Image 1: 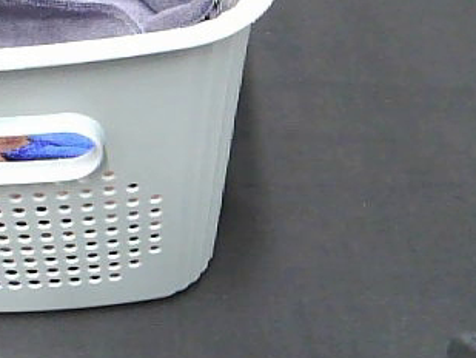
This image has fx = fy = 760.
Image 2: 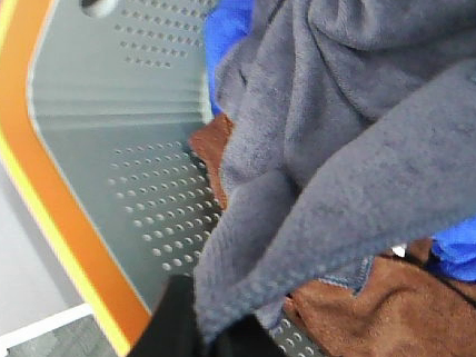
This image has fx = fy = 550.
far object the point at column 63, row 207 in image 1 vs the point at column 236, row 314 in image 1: the point at column 236, row 314 in image 1
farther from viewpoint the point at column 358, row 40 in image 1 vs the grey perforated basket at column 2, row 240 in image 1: the point at column 358, row 40 in image 1
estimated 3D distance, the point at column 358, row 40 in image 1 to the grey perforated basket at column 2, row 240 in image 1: 34 cm
